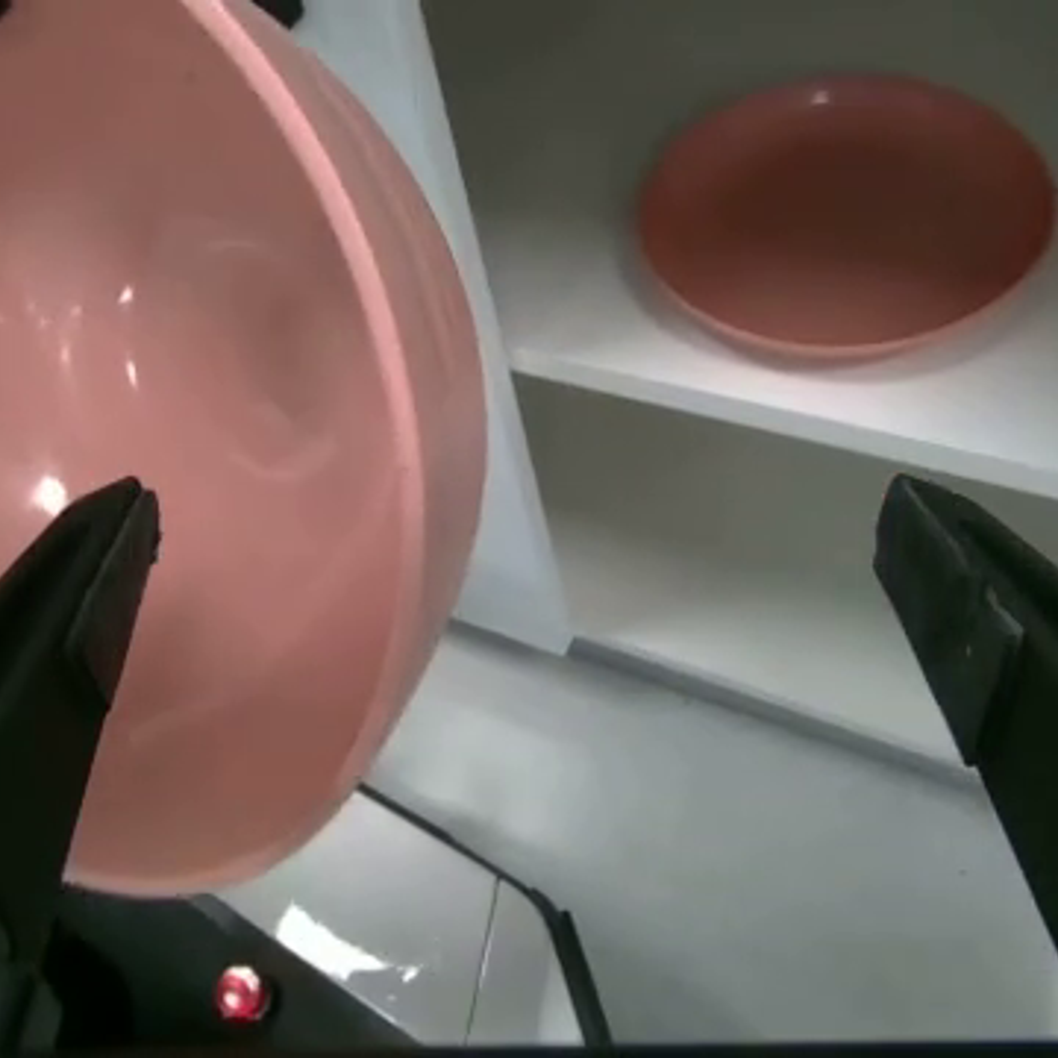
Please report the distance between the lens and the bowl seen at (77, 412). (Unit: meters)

Roughly 0.171 meters from the viewpoint.

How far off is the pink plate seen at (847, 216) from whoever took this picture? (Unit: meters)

About 0.422 meters.

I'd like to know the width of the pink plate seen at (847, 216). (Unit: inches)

It measures about 6.5 inches.

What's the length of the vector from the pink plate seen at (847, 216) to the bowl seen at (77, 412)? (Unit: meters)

Close to 0.366 meters.

